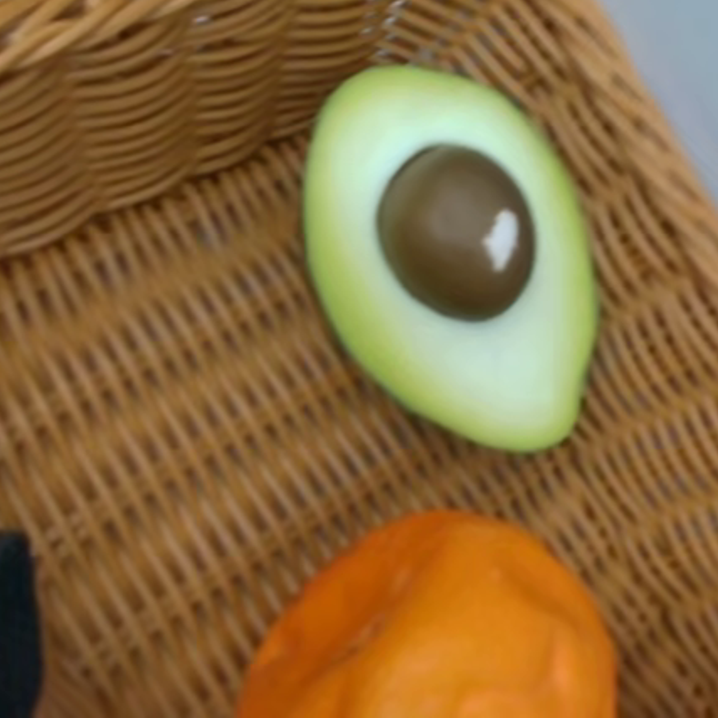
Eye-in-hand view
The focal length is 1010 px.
Along the approach vector, what's the offset from the TCP to the halved green avocado?
[a] 13 inches [b] 4 inches [c] 7 inches
=> [b] 4 inches
